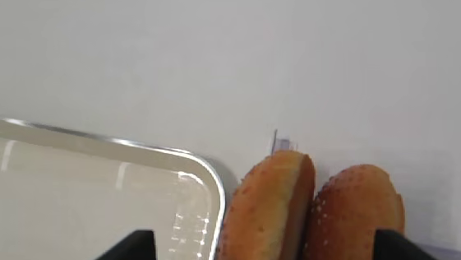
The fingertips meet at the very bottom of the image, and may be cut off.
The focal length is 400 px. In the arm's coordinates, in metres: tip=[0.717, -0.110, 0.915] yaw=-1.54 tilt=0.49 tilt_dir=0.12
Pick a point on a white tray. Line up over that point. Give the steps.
White tray: at (77, 190)
Spot straight below the gripper: (264, 252)
Offset right in the picture ≈ -0.120 m
Offset up in the picture ≈ 0.029 m
Picture right, in the arm's axes = (cos(yaw), sin(yaw)) = (cos(-1.54), sin(-1.54)) = (0.031, -1.000)
Picture up, in the arm's axes = (-sin(yaw), cos(yaw)) = (1.000, 0.031)
Move = offset right * picture right + offset up * picture up = -0.120 * (0.031, -1.000) + 0.029 * (1.000, 0.031) = (0.025, 0.121) m
New position = tip + move = (0.717, -0.110) + (0.025, 0.121) = (0.742, 0.011) m
Distance to move = sqrt(0.025^2 + 0.121^2) = 0.124 m
Lined up to begin with (within 0.02 m)? 0.124 >= 0.02, so no
